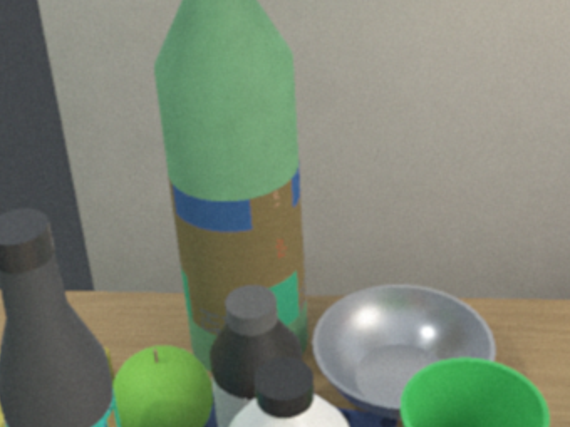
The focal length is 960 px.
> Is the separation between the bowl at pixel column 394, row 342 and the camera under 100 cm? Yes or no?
Yes.
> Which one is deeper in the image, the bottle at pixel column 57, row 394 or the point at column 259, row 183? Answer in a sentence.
The point at column 259, row 183 is deeper.
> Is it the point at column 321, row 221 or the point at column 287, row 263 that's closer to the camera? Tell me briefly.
The point at column 287, row 263.
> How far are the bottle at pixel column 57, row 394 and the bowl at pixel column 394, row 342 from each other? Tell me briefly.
29.6 cm or so.
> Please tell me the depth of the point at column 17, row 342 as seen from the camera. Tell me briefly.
Roughly 48.0 cm.
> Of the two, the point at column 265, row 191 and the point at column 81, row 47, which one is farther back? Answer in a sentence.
The point at column 81, row 47 is the more distant one.
